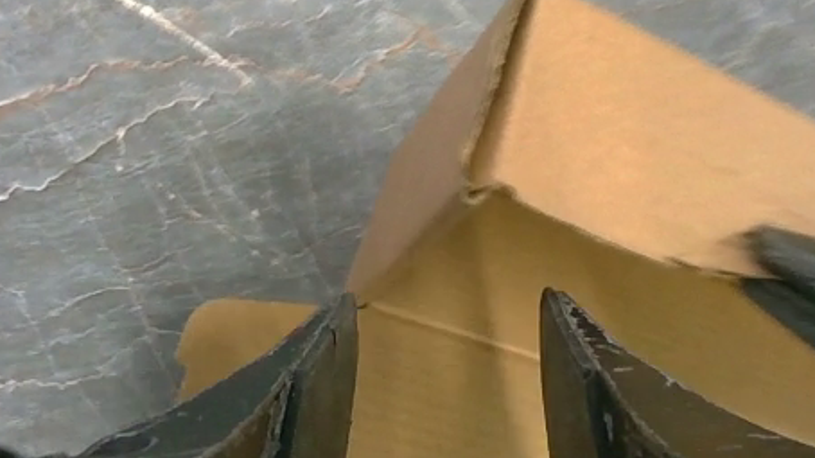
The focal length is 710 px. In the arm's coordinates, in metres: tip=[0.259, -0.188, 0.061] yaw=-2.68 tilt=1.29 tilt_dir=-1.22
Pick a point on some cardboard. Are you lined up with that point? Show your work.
Cardboard: pixel (587, 162)
Where the gripper would land if it went straight down: (377, 364)
Gap right in the image ≈ 0.015 m
Gap up in the image ≈ 0.021 m
Image right, in the arm's axes = (cos(yaw), sin(yaw)) = (cos(-2.68), sin(-2.68)) = (-0.895, -0.445)
Image up, in the arm's axes = (-sin(yaw), cos(yaw)) = (0.445, -0.895)
Move = gap right × image right + gap up × image up = 0.015 × (-0.895, -0.445) + 0.021 × (0.445, -0.895) = (-0.004, -0.025) m
New position = tip + move = (0.259, -0.188) + (-0.004, -0.025) = (0.255, -0.213) m
Distance to move = √((-0.004)² + (-0.025)²) = 0.025 m
Lined up (within 0.02 m)? 0.025 ≥ 0.02, so no
